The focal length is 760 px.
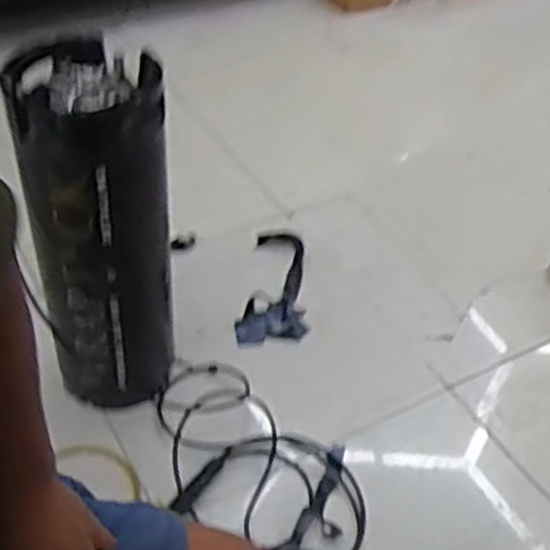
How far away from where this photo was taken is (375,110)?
223.7cm

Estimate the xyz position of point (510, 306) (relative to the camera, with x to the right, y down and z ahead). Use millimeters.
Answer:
(530, 70, 1697)

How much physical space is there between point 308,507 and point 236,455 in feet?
0.528

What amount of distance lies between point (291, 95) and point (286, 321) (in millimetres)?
913

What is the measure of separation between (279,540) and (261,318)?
1.664 ft

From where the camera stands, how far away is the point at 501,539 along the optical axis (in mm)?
1229

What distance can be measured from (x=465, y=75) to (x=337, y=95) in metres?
0.398

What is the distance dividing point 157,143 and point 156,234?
176 mm

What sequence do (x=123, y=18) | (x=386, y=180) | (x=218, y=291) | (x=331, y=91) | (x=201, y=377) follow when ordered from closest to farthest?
(x=201, y=377) → (x=218, y=291) → (x=386, y=180) → (x=331, y=91) → (x=123, y=18)

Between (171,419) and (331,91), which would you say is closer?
(171,419)

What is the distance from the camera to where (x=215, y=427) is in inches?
50.92

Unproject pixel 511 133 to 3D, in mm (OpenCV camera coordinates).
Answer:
(666, -398, 2132)

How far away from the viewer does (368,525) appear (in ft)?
4.061

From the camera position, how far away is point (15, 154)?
40.18 inches

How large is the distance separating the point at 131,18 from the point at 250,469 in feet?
6.348

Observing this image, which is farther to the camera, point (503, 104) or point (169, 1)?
point (169, 1)

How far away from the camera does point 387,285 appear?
1.663 m

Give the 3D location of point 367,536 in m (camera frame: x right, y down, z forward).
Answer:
(0.150, 0.425, 1.217)

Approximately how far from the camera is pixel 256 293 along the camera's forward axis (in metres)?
1.617

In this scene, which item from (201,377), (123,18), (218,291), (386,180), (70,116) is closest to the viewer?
(70,116)

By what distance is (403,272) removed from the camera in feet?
5.503

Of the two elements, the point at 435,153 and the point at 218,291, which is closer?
the point at 218,291

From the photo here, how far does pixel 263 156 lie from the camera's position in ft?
6.924
